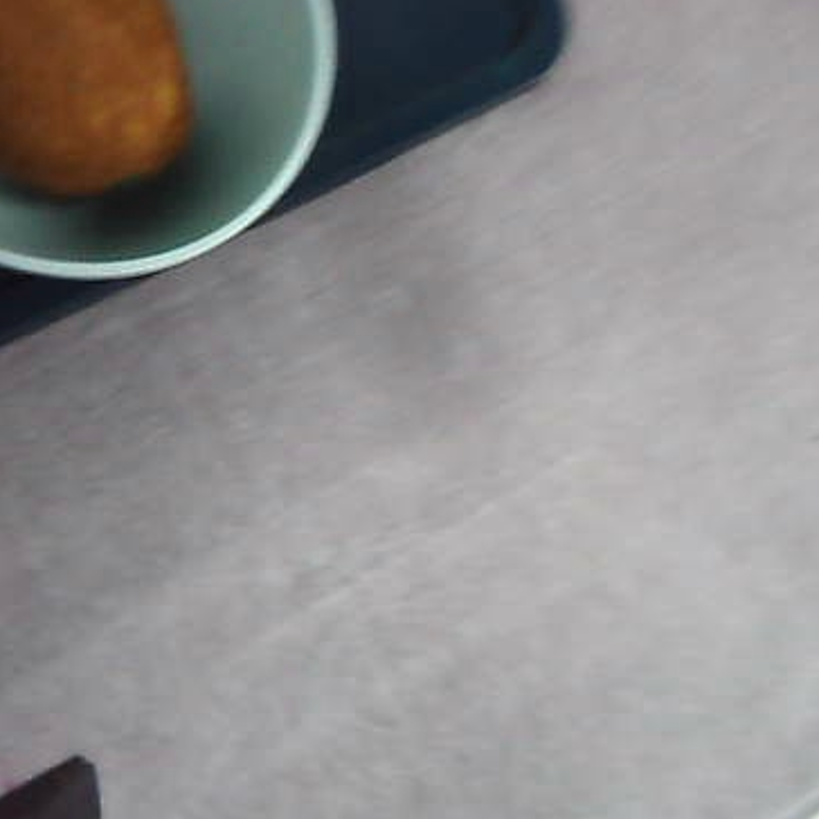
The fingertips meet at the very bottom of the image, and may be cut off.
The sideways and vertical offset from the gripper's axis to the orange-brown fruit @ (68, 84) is 9.9 centimeters left and 8.6 centimeters up.
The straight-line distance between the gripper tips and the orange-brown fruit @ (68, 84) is 20.8 centimeters.
